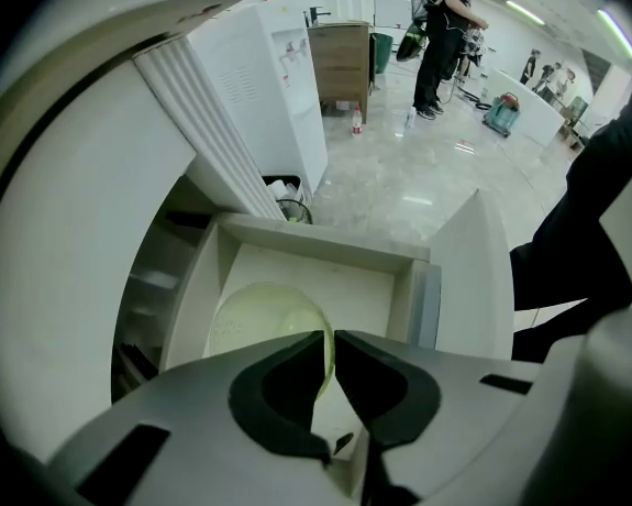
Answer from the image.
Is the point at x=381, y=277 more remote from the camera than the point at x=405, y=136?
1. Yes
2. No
2
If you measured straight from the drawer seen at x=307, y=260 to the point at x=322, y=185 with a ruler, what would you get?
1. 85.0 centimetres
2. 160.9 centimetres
1
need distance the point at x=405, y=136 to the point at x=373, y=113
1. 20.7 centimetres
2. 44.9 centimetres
2
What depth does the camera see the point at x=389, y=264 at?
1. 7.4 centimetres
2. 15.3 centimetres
2
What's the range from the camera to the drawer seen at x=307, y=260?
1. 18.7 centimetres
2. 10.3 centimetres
1
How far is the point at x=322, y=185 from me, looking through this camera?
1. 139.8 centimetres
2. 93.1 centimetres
2
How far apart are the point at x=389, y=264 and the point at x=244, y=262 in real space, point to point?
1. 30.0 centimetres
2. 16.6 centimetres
2
